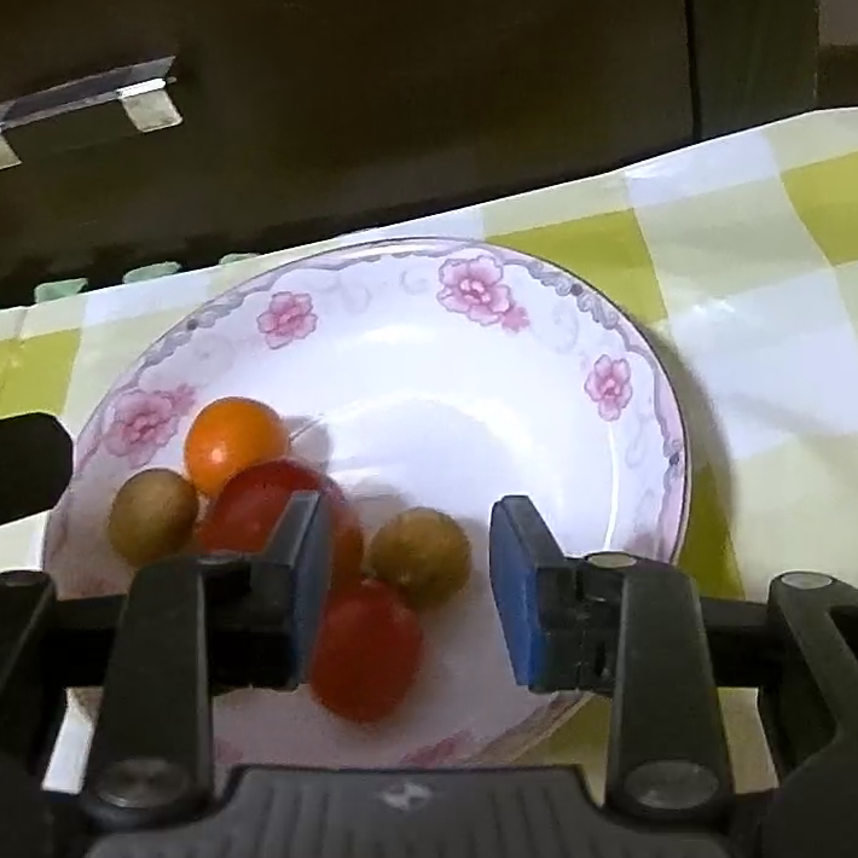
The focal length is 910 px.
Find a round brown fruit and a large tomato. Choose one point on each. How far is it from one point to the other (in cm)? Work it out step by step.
Round brown fruit: pixel (421, 551), depth ≈ 22.0 cm
Large tomato: pixel (239, 523), depth ≈ 22.0 cm
Gap across the image ≈ 4.6 cm
Depth gap = 22.0 − 22.0 = 0.0 cm
Distance = √(gap across the image² + depth gap²) = √(4.6² + 0.0²) = 4.6 cm
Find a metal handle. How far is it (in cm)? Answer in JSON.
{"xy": [119, 103], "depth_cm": 30.5}
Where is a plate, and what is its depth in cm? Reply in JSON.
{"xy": [447, 376], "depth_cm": 28.5}
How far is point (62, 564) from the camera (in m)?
0.243
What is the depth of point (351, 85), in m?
0.317
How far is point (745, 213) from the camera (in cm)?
29.7
